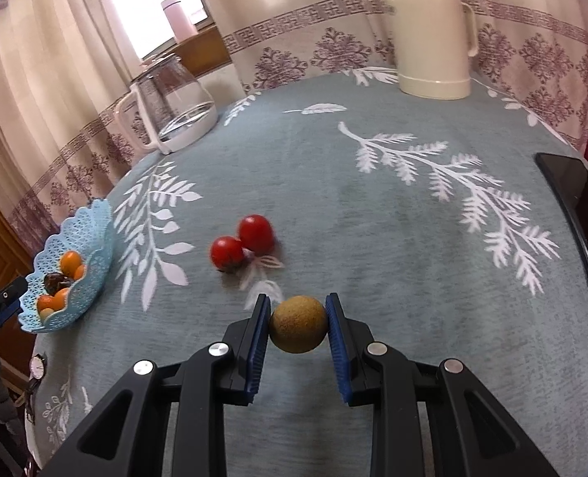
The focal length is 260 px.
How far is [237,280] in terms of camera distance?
186 mm

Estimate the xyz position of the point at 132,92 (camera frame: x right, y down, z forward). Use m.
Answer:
(-0.311, -0.277, 0.353)

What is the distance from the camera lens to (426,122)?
247 mm

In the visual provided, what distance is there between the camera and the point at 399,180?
0.198 meters

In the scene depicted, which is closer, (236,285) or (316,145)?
(236,285)

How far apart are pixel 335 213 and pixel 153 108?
446mm

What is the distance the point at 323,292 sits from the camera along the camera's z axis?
15.7 centimetres

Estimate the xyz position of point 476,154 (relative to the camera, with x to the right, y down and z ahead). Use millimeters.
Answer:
(175, -80, 189)

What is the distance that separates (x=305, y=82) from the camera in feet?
1.529

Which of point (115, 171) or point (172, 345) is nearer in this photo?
point (172, 345)

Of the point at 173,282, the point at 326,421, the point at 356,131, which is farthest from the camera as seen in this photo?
the point at 356,131

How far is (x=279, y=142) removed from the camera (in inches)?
12.10

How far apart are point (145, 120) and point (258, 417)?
1.712 ft

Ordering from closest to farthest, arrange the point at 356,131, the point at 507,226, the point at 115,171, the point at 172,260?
the point at 507,226 → the point at 172,260 → the point at 356,131 → the point at 115,171

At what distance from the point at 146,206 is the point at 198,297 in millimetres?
220

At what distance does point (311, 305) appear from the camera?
11.0 centimetres

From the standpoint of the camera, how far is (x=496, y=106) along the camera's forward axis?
0.759 ft

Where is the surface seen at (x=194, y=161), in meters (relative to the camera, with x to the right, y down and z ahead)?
(-0.156, -0.119, 0.363)

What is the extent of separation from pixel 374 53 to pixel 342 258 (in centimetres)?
52.4

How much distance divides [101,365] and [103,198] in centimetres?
83.9

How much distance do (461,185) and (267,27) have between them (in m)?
0.555

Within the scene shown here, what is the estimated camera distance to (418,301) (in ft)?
0.429

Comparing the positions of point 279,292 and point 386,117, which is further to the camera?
point 386,117
